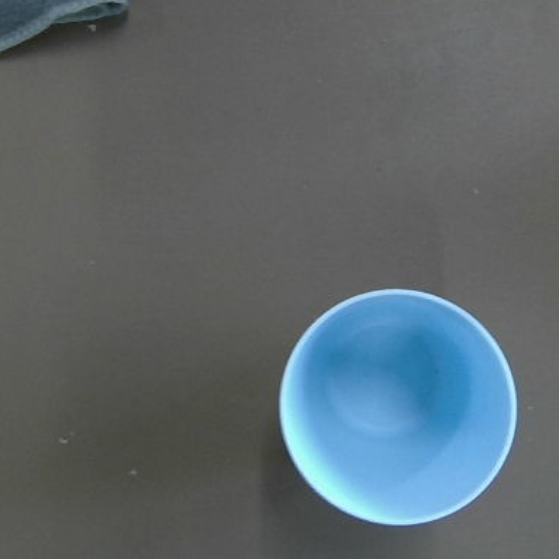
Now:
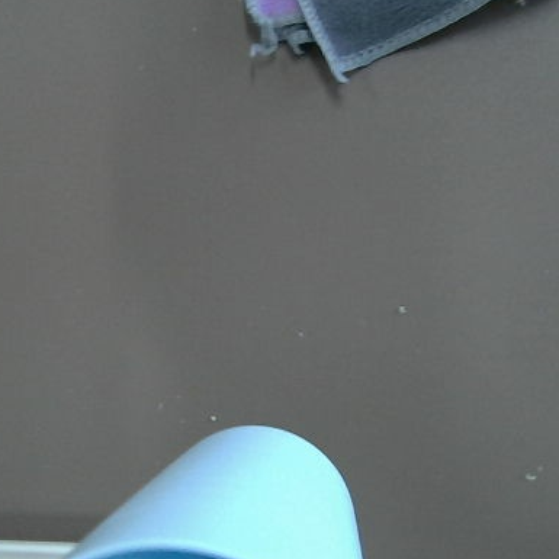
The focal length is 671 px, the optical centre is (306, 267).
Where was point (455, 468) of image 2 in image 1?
[4, 433]
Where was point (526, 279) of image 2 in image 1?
[76, 269]
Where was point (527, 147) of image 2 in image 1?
[87, 154]
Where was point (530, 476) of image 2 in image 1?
[65, 442]
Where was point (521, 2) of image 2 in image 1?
[92, 28]
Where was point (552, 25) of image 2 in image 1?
[116, 50]
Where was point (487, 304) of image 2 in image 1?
[42, 289]
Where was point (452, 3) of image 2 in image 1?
[24, 23]
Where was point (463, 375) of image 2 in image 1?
[18, 350]
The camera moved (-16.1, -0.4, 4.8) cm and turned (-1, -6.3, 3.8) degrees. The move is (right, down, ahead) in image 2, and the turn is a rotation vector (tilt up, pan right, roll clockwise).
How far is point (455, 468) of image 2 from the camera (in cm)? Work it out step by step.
Match in image 1: (4, 433)
Lens distortion: small
Corrected for the turn = (4, 433) rotated by (1, 6.3, -3.8) degrees = (100, 431)
Shift in x = 100 - 455 = -355 px
Pixels from centre = 100 - 306 = -206 px
Depth = (focal length * move right - pixels from centre * move ahead) / shift = (671 * (-16.1) - (-206) * 4.8) / (-355) = (-10803.1 - (-988.8)) / (-355) = -9814.3 / (-355) = 27.6 cm
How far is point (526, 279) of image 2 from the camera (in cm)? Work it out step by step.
Match in image 1: (76, 269)
Lens distortion: small
Corrected for the turn = (76, 269) rotated by (1, 6.3, -3.8) degrees = (156, 270)
Shift in x = 156 - 526 = -370 px
Pixels from centre = 156 - 306 = -150 px
Depth = (focal length * move right - pixels from centre * move ahead) / shift = (671 * (-16.1) - (-150) * 4.8) / (-370) = (-10803.1 - (-720)) / (-370) = -10083.1 / (-370) = 27.3 cm
